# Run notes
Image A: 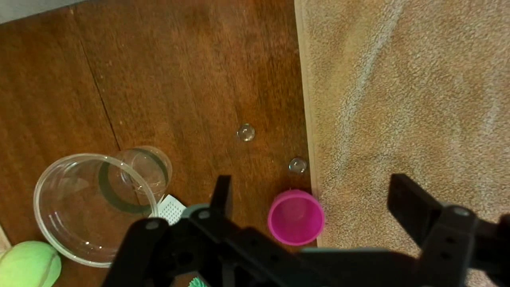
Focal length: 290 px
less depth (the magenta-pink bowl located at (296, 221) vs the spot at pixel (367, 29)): the spot at pixel (367, 29)
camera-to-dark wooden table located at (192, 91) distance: 308 mm
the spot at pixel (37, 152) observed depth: 330 mm
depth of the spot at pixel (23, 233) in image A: 354 mm
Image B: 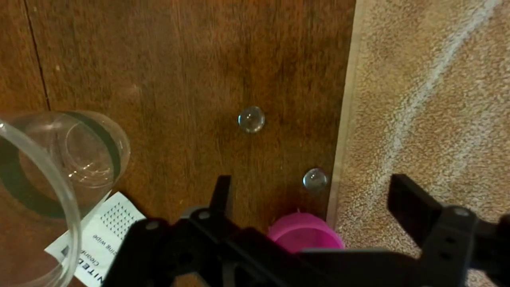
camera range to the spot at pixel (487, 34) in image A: 281 mm
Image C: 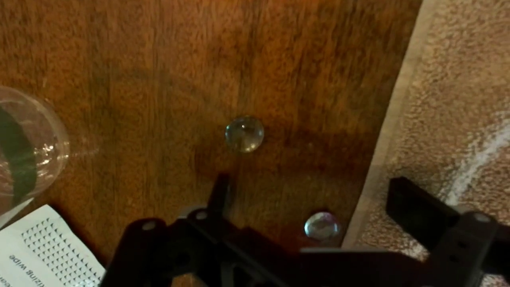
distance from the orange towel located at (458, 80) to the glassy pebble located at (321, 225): 99 mm
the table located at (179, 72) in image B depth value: 203 mm
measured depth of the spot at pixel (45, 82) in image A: 310 mm
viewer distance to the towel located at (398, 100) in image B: 208 mm
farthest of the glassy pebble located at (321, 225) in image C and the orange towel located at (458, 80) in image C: the glassy pebble
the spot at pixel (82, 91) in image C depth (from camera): 145 mm
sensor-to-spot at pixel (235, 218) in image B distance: 234 mm
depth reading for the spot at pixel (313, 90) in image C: 142 mm
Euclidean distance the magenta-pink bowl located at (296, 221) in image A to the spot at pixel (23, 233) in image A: 331 mm
